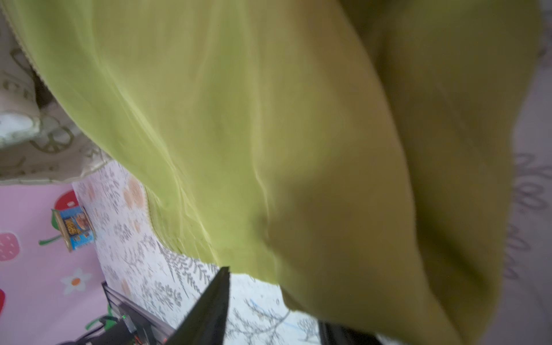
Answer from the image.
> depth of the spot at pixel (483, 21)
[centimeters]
It's about 4.7 centimeters away.
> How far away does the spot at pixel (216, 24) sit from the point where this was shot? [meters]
The spot at pixel (216, 24) sits about 0.064 meters away.
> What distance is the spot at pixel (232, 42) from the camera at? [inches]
Looks like 2.5 inches.
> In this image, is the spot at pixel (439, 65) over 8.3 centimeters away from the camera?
nope
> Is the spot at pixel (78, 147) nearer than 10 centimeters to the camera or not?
nope
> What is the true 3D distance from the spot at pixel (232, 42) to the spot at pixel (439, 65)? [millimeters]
Looks like 60 millimeters.
